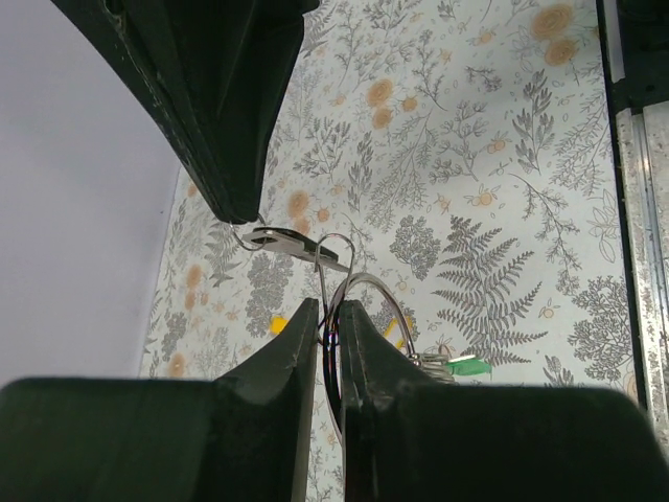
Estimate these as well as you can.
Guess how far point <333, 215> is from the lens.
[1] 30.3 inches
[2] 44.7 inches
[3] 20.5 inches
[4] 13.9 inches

[3]

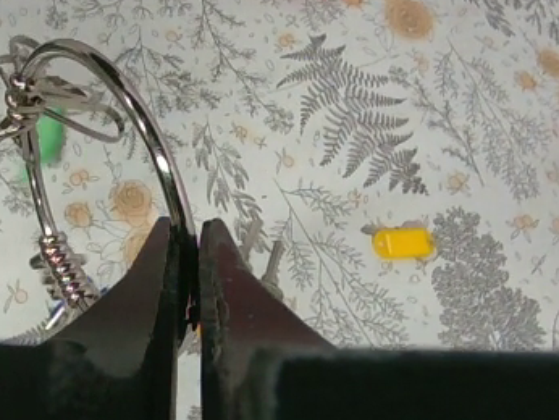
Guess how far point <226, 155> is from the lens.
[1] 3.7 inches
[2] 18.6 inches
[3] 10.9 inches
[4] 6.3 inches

[2]

